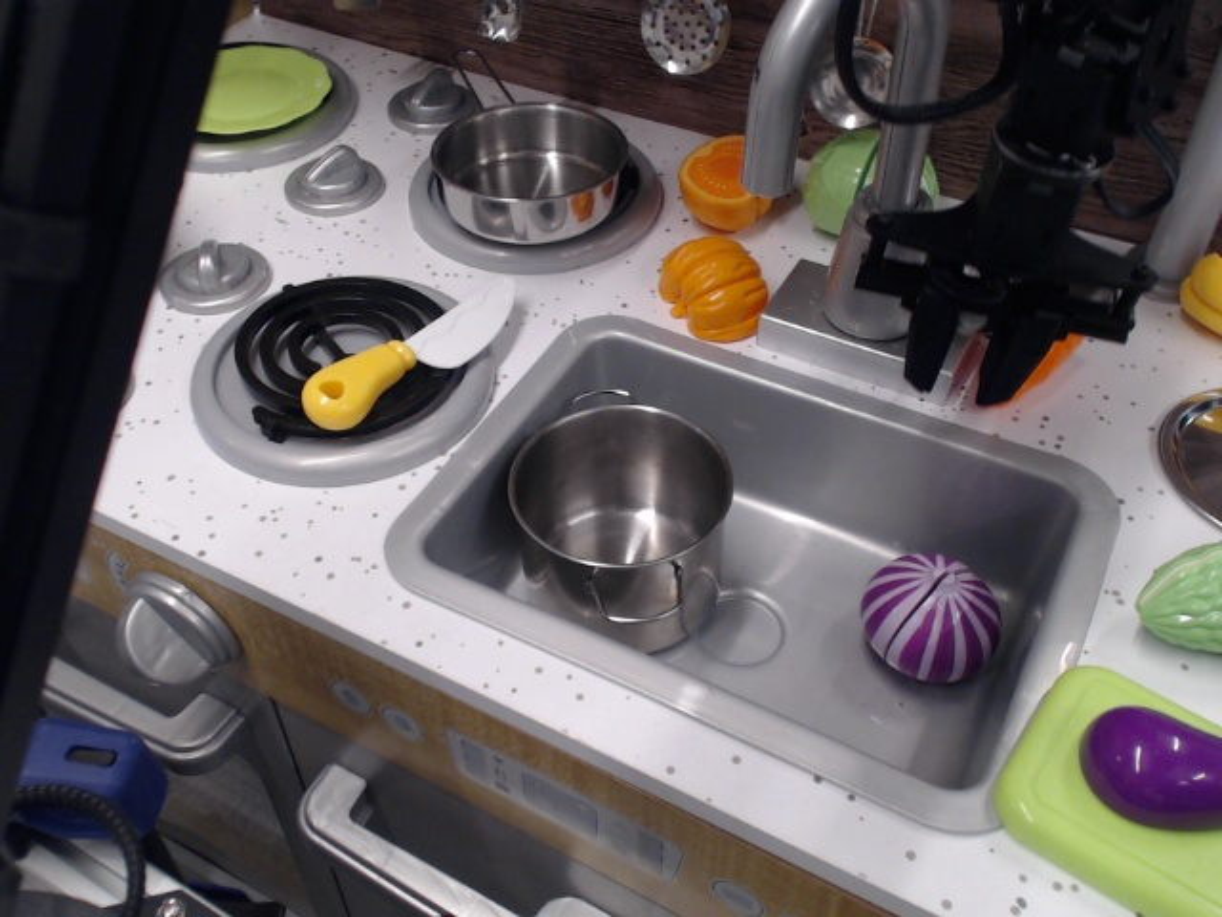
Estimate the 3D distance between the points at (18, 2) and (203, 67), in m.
0.021
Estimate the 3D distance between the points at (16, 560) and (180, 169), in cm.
6.3
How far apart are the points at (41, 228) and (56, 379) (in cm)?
2.2
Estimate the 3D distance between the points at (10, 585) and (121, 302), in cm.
4.7
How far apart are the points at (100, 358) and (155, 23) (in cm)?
4.6
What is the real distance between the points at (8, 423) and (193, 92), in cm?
5.0
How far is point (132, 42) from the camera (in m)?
0.137
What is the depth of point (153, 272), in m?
0.156
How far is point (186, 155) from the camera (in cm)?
15.0
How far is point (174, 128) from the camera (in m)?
0.146
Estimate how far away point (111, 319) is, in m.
0.156
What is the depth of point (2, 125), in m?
0.141
